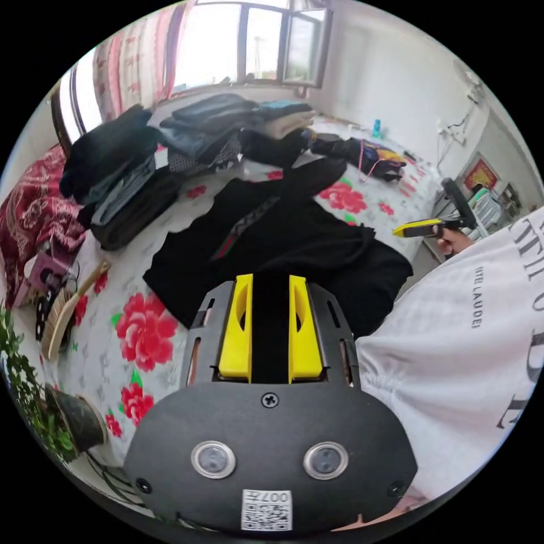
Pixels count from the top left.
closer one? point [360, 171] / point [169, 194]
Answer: point [169, 194]
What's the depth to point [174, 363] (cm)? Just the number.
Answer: 29.3
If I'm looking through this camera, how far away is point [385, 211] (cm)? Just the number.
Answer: 56.2
